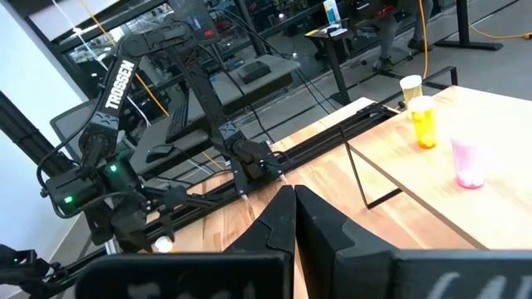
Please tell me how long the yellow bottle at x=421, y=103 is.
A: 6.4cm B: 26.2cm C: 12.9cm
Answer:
A
